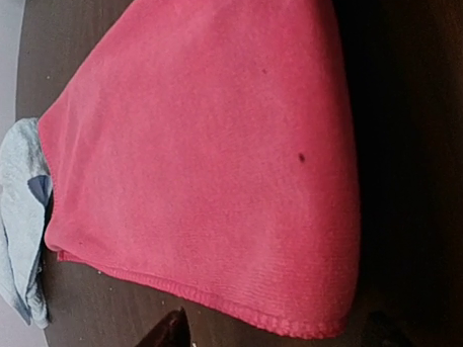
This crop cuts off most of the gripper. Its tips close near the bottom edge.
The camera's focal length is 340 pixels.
**Question:** Which gripper-frame move puts the fingers right at the pink towel @ (197, 139)?
(A) right by 3.2 centimeters, then down by 3.9 centimeters, then forward by 5.9 centimeters (B) left by 3.2 centimeters, then up by 3.9 centimeters, then forward by 5.9 centimeters (C) left by 3.2 centimeters, then down by 3.9 centimeters, then forward by 5.9 centimeters (D) right by 3.2 centimeters, then up by 3.9 centimeters, then forward by 5.9 centimeters
**Answer:** (B) left by 3.2 centimeters, then up by 3.9 centimeters, then forward by 5.9 centimeters

**Question:** How far must the jaws travel forward to reach the level of the pale blue towel @ (25, 181)?
(A) 37.0 centimeters (B) 18.6 centimeters
**Answer:** (B) 18.6 centimeters

**Question:** gripper to the pale blue towel @ (25, 181): go left or go right?
(A) right (B) left
**Answer:** (B) left

